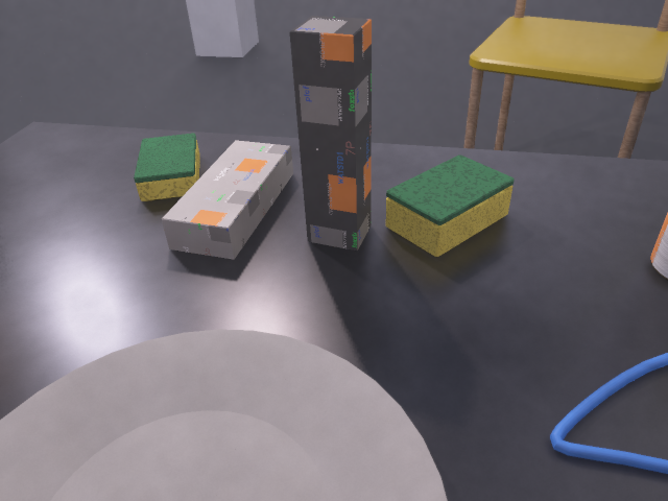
How far is the box at pixel column 229, row 199 located from point column 101, row 371 in inches? Leave out the unit.
Answer:
7.1
How far is the sponge at pixel column 167, row 166 located from point column 221, row 89 in inches? Leave out the unit.
Answer:
83.7
How far is point column 319, row 387 located from point column 590, row 123 in inches? Leave out the unit.
Answer:
82.2
How far is point column 54, row 423 located from point column 405, row 498 in inches? Leave out the unit.
Answer:
8.0
Is it the box at pixel column 229, row 199 or point column 405, row 498 that's farther from the camera?
Answer:
box at pixel column 229, row 199
For this image, is point column 143, row 496 less than 5.6 inches away from the camera?
Answer:
Nope
How far back from the lens is point column 221, row 89 in inches? Leave out the unit.
Answer:
99.4
